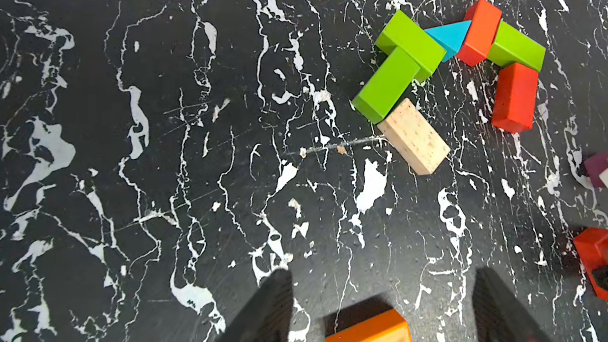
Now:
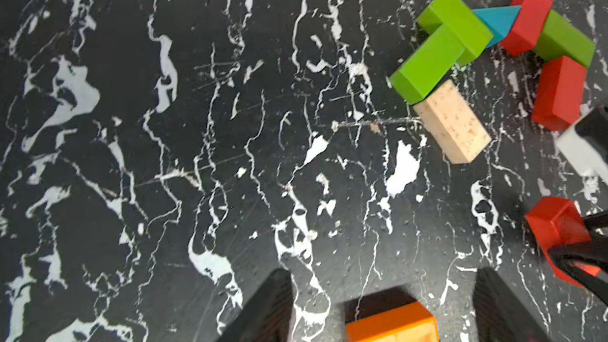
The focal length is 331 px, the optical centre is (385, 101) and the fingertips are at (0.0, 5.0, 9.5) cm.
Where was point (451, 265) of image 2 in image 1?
[424, 270]
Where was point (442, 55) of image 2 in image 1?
[398, 76]
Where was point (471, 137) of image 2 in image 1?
[430, 150]
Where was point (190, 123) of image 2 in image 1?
[164, 165]
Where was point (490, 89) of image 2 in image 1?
[450, 100]
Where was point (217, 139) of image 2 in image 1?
[190, 178]
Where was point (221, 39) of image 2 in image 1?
[188, 82]
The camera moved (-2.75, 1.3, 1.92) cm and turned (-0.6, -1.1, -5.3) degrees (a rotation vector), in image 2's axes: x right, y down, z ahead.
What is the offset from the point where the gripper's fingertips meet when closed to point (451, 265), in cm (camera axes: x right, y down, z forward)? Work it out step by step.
Match in image 1: (424, 270)
Lens distortion: small
With the camera's turn undone = (424, 270) rotated by (0.6, 1.1, 5.3) degrees = (415, 269)
Disparity in x = 415 - 451 = -36 px
Pixels from centre = 415 - 385 = 30 px
Depth = (focal length * move right - pixels from centre * move ahead) / disparity = (331 * (-2.75) - 30 * 1.92) / (-36) = (-910.25 - 57.6) / (-36) = -967.85 / (-36) = 26.9 cm
Right of the camera ≈ 5.4 cm
Down from the camera ≈ 12.5 cm
Offset = (right, down, depth) - fingertips = (5.4, 12.5, 26.9) - (0.0, 5.0, 9.5) = (5.4, 7.5, 17.4) cm
If I closed now, would that point be between the fingertips? no
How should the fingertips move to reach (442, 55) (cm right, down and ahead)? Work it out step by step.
Match in image 1: (398, 76)
Lens distortion: small
With the camera's turn undone = (398, 76) rotated by (0.6, 1.1, 5.3) degrees = (407, 74)
Disparity in x = 407 - 442 = -35 px
Pixels from centre = 407 - 385 = 22 px
Depth = (focal length * move right - pixels from centre * move ahead) / disparity = (331 * (-2.75) - 22 * 1.92) / (-35) = (-910.25 - 42.24) / (-35) = -952.49 / (-35) = 27.2 cm
Right of the camera ≈ 4.7 cm
Down from the camera ≈ -3.5 cm
Offset = (right, down, depth) - fingertips = (4.7, -3.5, 27.2) - (0.0, 5.0, 9.5) = (4.7, -8.5, 17.7) cm
If I closed now, would that point be between the fingertips? no
